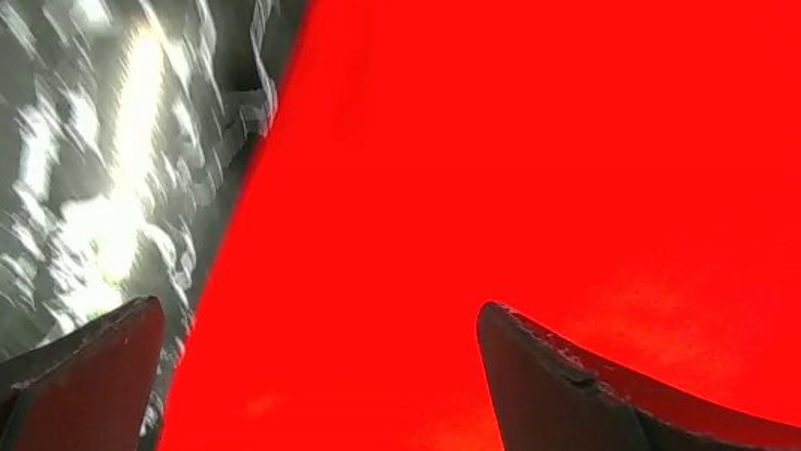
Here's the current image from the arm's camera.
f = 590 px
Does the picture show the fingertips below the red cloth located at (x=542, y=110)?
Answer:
Yes
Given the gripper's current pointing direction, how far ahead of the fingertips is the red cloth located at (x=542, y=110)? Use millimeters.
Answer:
104 mm
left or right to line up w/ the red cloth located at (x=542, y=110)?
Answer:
Right
